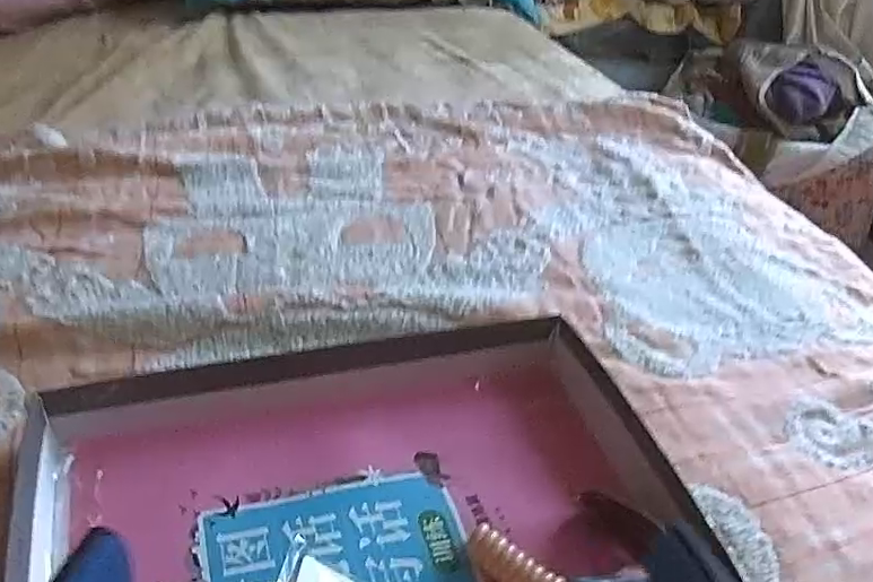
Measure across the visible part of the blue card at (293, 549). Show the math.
Real size ~ 12.6 cm
Endpoints: (198, 554), (465, 542)
Size in pixels = sqrt((465 - 198)**2 + (554 - 542)**2) = 267 px
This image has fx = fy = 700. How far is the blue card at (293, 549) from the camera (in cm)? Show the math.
Distance from the camera = focal length * real size / size in pixels = 700 * 12.6 / 267 = 33.0 cm
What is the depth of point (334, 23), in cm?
101.0
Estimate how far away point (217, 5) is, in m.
1.028
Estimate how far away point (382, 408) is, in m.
0.387
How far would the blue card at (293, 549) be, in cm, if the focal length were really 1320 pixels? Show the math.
Distance from the camera = focal length * real size / size in pixels = 1320 * 12.6 / 267 = 62.3 cm
